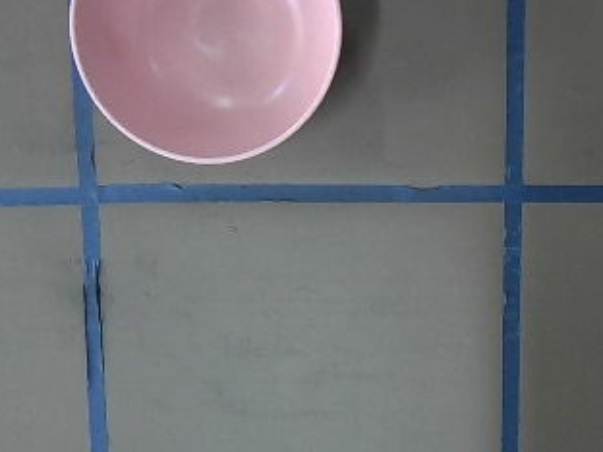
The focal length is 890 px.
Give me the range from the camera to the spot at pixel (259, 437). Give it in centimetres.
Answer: Seen from the camera, the spot at pixel (259, 437) lies at a depth of 52.9 centimetres.
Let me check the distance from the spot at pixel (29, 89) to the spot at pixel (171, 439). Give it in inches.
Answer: The spot at pixel (29, 89) and the spot at pixel (171, 439) are 8.5 inches apart.
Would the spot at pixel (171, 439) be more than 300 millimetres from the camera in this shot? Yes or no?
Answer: yes
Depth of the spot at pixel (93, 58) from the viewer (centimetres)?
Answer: Seen from the camera, the spot at pixel (93, 58) lies at a depth of 47.0 centimetres.
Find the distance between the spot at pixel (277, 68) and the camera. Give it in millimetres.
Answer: The depth of the spot at pixel (277, 68) is 491 millimetres.
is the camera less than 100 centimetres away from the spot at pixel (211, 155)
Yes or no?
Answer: yes
